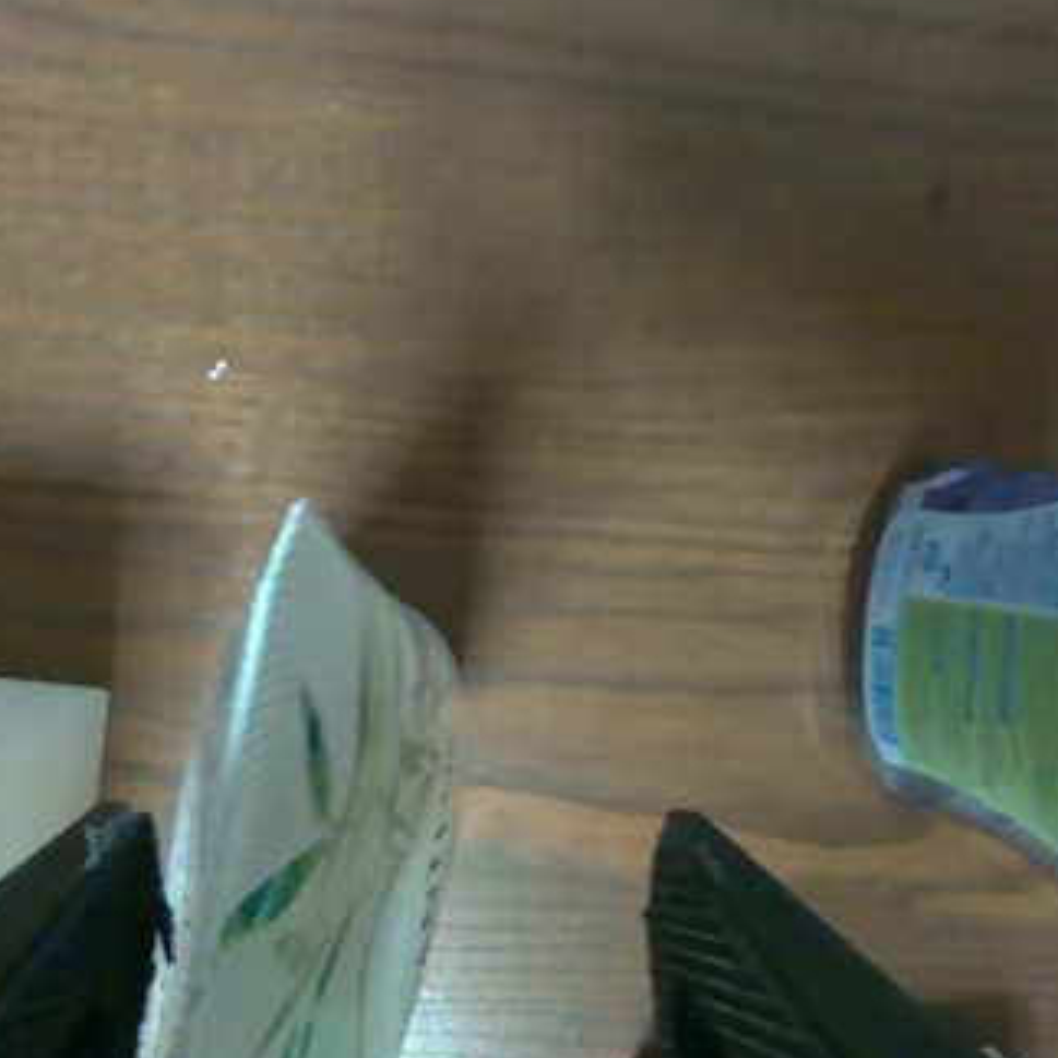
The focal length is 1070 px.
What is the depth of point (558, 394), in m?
0.264
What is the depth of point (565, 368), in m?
0.264
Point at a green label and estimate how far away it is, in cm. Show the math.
Pixel: (984, 660)
Opposite edges: (981, 802), (994, 606)
Size in pixels = sqrt((994 - 981)**2 + (802 - 606)**2) = 196 px
Actual size ~ 3.6 cm
Depth = focal length * actual size / size in pixels = 1070 * 3.6 / 196 = 19.7 cm
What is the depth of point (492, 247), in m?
0.265
